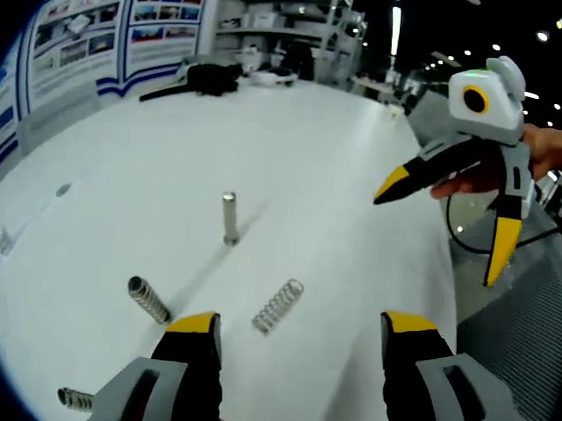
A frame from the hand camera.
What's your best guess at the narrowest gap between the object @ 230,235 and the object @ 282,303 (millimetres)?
63
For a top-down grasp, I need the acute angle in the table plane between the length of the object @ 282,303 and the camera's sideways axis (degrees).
53
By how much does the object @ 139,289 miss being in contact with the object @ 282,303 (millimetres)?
67
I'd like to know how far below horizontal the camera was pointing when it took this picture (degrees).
41
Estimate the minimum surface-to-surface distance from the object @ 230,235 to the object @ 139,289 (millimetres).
88
